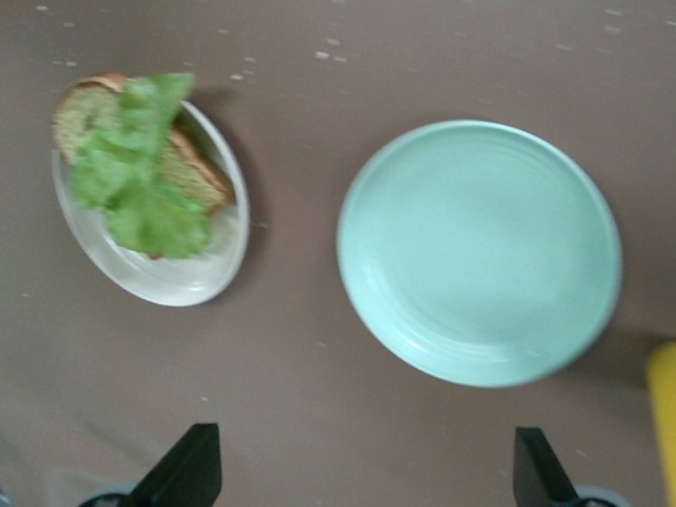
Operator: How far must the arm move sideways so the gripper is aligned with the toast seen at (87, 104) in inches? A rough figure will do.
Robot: The side-to-side move that centers the gripper on the toast seen at (87, 104) is 9in left.
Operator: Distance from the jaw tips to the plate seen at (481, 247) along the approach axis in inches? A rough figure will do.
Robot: In the pointing direction, the distance still to close between the jaws and the plate seen at (481, 247) is 8in.
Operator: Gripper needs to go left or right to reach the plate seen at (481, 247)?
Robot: Relative to the end effector, the plate seen at (481, 247) falls on the right.
